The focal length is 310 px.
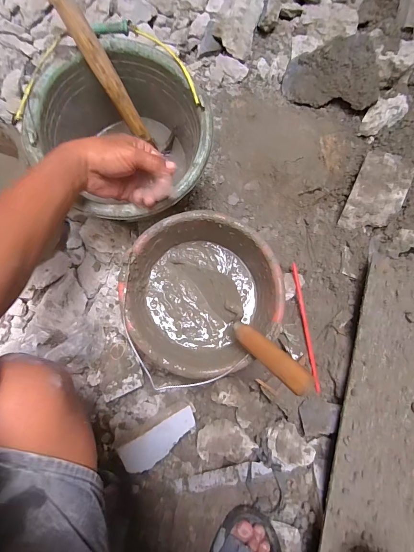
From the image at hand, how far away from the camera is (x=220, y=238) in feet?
1.776

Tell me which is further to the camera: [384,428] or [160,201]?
[384,428]

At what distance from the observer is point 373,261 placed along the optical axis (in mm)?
596

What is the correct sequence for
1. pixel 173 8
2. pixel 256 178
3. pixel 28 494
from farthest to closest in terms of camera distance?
1. pixel 173 8
2. pixel 256 178
3. pixel 28 494

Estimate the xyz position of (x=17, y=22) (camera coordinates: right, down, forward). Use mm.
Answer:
(-466, -622, 752)

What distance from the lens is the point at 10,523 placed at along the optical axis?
0.249 meters

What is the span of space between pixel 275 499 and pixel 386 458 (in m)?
0.209

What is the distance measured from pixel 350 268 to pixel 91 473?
58.2cm

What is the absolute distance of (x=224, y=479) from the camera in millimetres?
558

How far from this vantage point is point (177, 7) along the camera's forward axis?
0.774 m

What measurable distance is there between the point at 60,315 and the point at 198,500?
0.415 m

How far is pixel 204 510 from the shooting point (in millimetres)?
539

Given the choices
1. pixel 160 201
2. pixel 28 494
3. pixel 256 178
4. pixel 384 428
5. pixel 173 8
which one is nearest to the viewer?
pixel 28 494

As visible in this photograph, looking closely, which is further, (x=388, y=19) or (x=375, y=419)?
(x=388, y=19)

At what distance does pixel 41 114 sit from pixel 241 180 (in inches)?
14.60

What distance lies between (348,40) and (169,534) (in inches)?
40.58

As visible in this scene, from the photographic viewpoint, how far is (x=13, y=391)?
255 mm

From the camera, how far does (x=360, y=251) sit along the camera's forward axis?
0.652m

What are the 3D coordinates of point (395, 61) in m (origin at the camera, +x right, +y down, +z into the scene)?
(0.422, -0.481, 0.687)

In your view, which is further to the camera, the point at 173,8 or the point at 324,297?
the point at 173,8

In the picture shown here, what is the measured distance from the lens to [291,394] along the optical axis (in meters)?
0.622

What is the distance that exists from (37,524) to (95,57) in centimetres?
59.1

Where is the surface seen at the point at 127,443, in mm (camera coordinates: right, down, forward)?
(-141, 295, 541)
